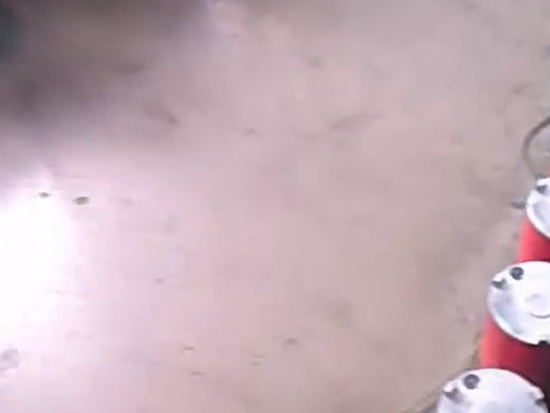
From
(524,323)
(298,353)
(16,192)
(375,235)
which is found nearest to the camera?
(524,323)

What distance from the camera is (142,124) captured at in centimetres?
224.1

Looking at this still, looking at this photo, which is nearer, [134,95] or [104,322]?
[104,322]

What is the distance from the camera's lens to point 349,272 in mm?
1849

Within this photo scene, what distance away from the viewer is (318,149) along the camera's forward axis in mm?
2096

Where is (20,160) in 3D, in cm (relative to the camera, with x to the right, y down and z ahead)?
(-69.6, -12.4, 223.7)

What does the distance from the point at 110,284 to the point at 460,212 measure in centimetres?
85.0

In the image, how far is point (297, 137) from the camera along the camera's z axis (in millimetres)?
2134

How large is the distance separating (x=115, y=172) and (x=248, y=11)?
75.3 centimetres

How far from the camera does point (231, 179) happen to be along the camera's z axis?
208.3cm

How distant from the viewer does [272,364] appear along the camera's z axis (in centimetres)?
171.8

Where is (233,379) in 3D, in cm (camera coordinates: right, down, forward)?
(-8.9, 37.3, 170.5)

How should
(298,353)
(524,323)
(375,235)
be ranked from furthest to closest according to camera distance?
(375,235)
(298,353)
(524,323)

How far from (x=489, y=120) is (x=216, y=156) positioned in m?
0.745

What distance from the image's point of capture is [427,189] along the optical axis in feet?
6.410

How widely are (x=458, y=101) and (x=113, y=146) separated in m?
0.957

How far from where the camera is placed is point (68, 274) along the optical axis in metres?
1.938

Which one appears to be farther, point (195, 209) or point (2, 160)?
point (2, 160)

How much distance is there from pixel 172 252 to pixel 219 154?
31.9 centimetres

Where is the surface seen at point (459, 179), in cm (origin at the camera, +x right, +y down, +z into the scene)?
(45.3, -6.6, 194.0)

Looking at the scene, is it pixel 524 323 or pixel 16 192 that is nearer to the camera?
pixel 524 323

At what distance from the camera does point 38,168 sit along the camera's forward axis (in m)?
2.222

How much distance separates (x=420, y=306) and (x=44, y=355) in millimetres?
842
